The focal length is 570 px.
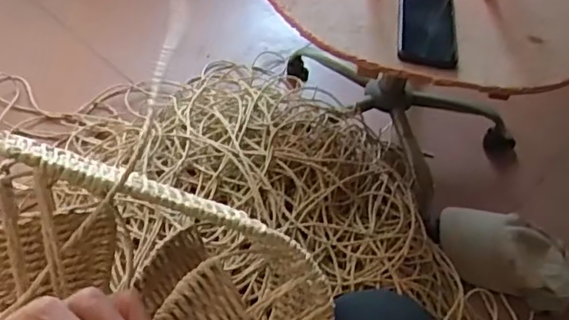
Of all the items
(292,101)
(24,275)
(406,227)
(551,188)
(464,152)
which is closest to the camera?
(24,275)

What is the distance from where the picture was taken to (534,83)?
2.249ft

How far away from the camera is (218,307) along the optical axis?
386 mm

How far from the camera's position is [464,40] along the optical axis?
72.8 centimetres

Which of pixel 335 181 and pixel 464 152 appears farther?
pixel 464 152

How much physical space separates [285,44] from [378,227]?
1.859 feet

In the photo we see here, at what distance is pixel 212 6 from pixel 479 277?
806 millimetres

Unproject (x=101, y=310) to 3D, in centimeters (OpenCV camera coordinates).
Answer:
(-10.6, 8.7, 32.8)

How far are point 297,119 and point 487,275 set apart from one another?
41.7 centimetres

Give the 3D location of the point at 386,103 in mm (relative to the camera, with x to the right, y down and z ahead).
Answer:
(190, -106, 1058)

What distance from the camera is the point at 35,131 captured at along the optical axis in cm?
112.6

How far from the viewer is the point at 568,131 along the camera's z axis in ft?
4.015

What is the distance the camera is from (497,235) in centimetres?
93.5

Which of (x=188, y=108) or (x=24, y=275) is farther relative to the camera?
(x=188, y=108)

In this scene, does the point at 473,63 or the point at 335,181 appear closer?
the point at 473,63

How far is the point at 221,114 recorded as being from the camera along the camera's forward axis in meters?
1.031

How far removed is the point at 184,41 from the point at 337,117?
0.475 metres

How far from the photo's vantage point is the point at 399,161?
1086mm

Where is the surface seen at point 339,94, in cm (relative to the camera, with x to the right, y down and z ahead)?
(11.4, -13.7, 117.6)

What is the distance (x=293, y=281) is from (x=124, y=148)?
69.6cm

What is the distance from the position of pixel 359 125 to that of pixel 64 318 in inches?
29.89

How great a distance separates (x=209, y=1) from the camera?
1291 millimetres

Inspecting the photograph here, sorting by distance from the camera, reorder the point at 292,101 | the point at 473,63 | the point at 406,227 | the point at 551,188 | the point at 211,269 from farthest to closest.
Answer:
the point at 551,188, the point at 292,101, the point at 406,227, the point at 473,63, the point at 211,269
